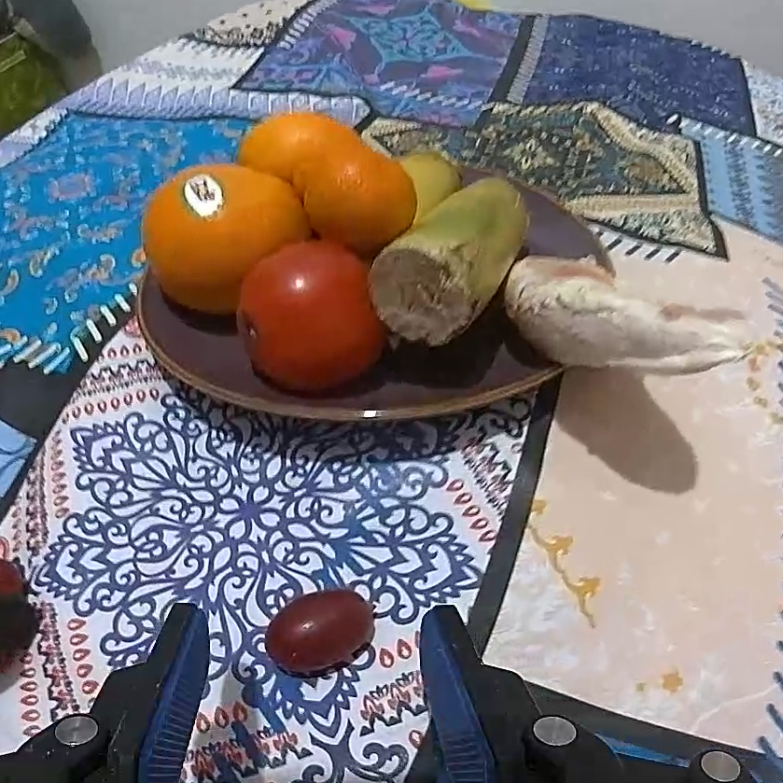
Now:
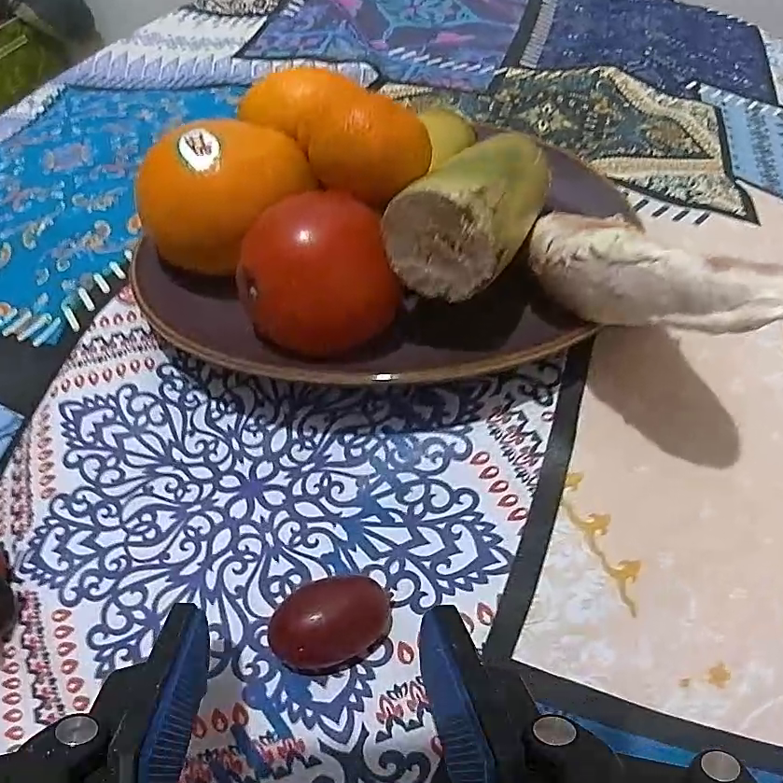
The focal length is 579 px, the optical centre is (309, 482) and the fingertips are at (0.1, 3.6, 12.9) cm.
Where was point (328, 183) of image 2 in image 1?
[321, 232]
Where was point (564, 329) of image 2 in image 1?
[534, 369]
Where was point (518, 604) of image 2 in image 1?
[486, 616]
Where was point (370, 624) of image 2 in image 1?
[356, 633]
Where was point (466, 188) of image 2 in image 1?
[445, 245]
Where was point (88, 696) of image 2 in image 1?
[97, 696]
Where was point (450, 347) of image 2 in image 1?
[429, 385]
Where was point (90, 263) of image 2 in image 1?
[97, 295]
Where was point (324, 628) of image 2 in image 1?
[314, 635]
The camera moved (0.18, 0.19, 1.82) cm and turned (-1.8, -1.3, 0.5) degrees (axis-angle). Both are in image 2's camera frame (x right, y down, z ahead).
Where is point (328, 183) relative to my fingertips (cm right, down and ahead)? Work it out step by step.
In image 1: (321, 232)
Lens distortion: too large to triangulate
Estimated depth: about 15.4 cm
Right of the camera: about 0.6 cm
Down from the camera: about -8.8 cm
From the fingertips = (right, down, depth) - fingertips = (0.6, -8.8, 15.4) - (0.1, 3.6, 12.9) = (0.5, -12.4, 2.5) cm
If I closed now, would that point be between the fingertips? no
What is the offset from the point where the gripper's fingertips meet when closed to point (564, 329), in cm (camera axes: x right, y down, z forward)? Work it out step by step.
In image 1: (534, 369)
Lens distortion: too large to triangulate
Estimated depth: about 14.5 cm
Right of the camera: about 7.1 cm
Down from the camera: about -4.2 cm
From the fingertips = (right, down, depth) - fingertips = (7.1, -4.2, 14.5) - (0.1, 3.6, 12.9) = (7.0, -7.8, 1.6) cm
If I closed now, would that point be between the fingertips? no
